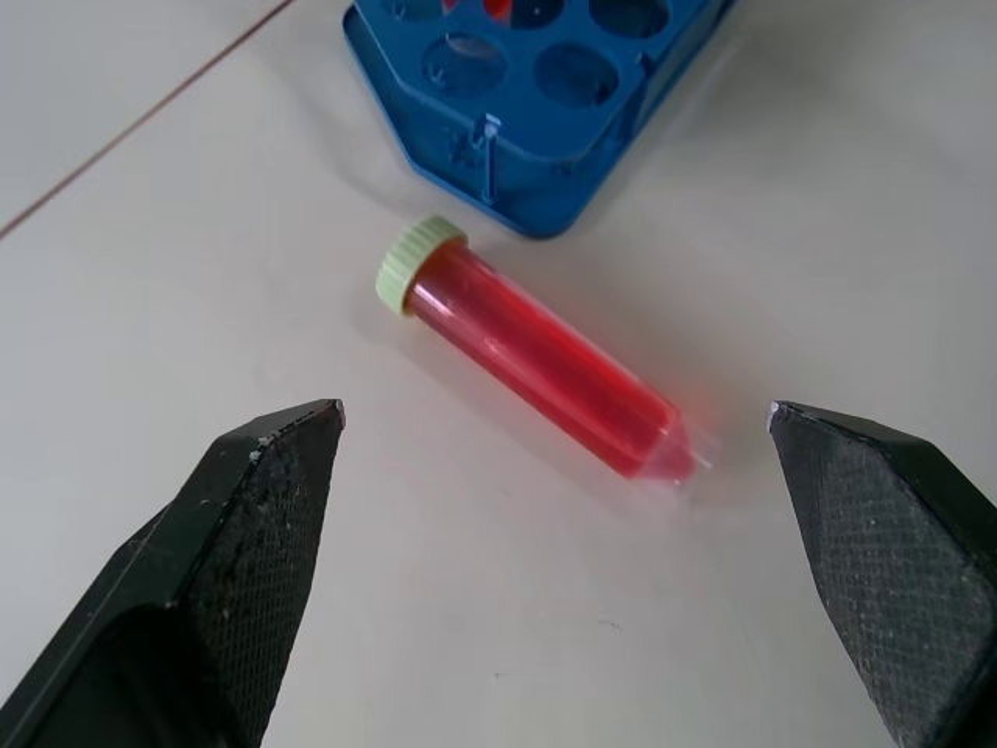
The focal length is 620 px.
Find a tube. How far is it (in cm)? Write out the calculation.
Location: (538, 356)
Edges: (393, 246), (696, 465)
Apparent span = √((696 - 393)² + (465 - 246)²) = 374 px
Real span ≈ 11.3 cm
Depth = focal length · real span / apparent span = 620 · 11.3 / 374 = 18.7 cm
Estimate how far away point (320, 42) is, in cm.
25.2
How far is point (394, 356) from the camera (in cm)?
20.7
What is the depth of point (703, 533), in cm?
18.6
